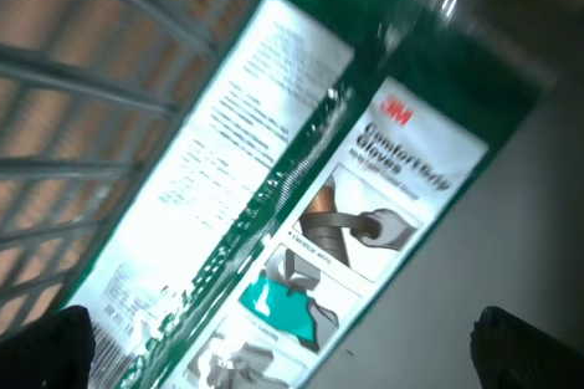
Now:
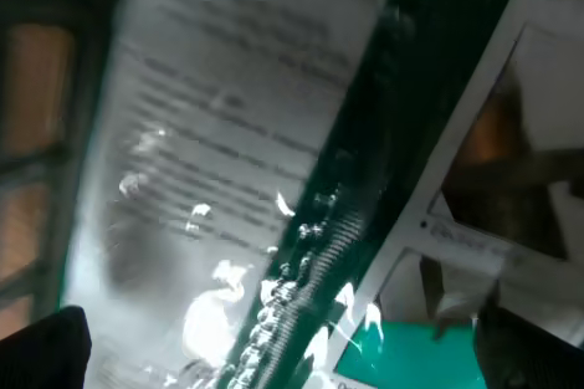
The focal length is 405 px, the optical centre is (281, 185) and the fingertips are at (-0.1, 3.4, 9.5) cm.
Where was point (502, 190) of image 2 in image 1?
[322, 225]
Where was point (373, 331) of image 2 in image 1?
[260, 282]
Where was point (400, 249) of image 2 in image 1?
[278, 243]
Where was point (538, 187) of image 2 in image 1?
[337, 228]
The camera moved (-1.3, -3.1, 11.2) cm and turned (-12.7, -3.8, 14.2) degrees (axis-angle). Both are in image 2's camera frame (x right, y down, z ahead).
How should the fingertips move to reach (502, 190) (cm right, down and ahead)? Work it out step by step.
In image 1: (322, 225)
Lens distortion: small
With the camera's turn undone = (322, 225) rotated by (12.7, 3.8, -14.2) degrees = (347, 121)
Parallax in x = 347 − 502 = -155 px
Pixels from centre = 347 − 281 = 66 px
Depth = (focal length × move right − pixels from centre × move ahead) ÷ parallax = (405 × (-1.3) − 66 × 11.2) ÷ (-155) = (-526.5 − 739.2) ÷ (-155) = -1265.7 ÷ (-155) = 8.2 cm
Right of the camera = (x − centre x) × depth ÷ focal length = (502 − 281) × 8.2 ÷ 405 = 4.5 cm
Down from the camera = (y − centre y) × depth ÷ focal length = (190 − 185) × 8.2 ÷ 405 = 0.1 cm
Offset = (right, down, depth) − fingertips = (4.5, 0.1, 8.2) − (-0.1, 3.4, 9.5) = (4.6, -3.3, -1.3) cm
Between the fingers? no
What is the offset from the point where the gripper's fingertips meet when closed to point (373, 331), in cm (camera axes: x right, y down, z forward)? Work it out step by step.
In image 1: (260, 282)
Lens distortion: small
With the camera's turn undone = (260, 282) rotated by (12.7, 3.8, -14.2) degrees = (300, 190)
Parallax in y = 190 − 331 = -141 px
Pixels from centre = 190 − 185 = 5 px
Depth = (focal length × move down − pixels from centre × move ahead) ÷ parallax = (405 × (-3.1) − 5 × 11.2) ÷ (-141) = (-1255.5 − 56) ÷ (-141) = -1311.5 ÷ (-141) = 9.3 cm
Right of the camera = (x − centre x) × depth ÷ focal length = (373 − 281) × 9.3 ÷ 405 = 2.1 cm
Down from the camera = (y − centre y) × depth ÷ focal length = (331 − 185) × 9.3 ÷ 405 = 3.4 cm
Offset = (right, down, depth) − fingertips = (2.1, 3.4, 9.3) − (-0.1, 3.4, 9.5) = (2.2, 0.0, -0.2) cm
Between the fingers? maybe
